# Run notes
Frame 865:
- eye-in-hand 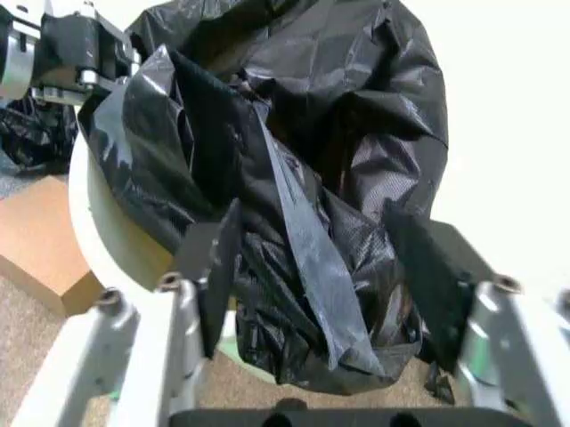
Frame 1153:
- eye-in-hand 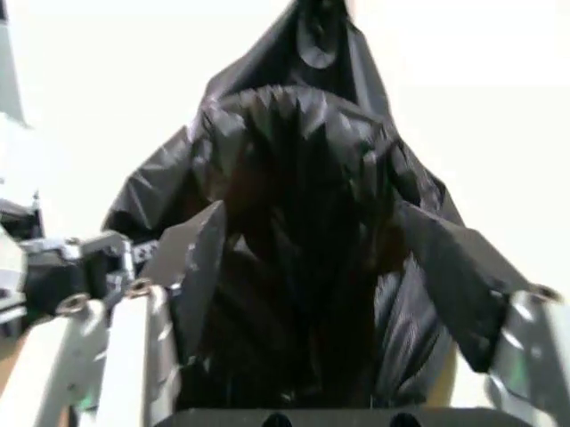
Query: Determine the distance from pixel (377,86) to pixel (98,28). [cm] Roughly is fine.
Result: 45 cm
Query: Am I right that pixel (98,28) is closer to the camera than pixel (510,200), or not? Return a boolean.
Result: False
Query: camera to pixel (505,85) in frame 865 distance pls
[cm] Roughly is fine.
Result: 34 cm
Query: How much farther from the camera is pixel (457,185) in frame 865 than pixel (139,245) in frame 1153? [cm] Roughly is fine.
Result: 18 cm
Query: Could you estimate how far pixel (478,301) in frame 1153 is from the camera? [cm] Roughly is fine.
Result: 7 cm
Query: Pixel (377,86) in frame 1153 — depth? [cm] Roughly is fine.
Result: 30 cm
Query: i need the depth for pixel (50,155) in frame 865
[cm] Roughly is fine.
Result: 83 cm
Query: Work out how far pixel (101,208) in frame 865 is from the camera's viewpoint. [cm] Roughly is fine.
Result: 19 cm
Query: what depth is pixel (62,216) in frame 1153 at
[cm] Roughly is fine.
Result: 61 cm
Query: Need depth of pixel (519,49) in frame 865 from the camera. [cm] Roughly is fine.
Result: 33 cm
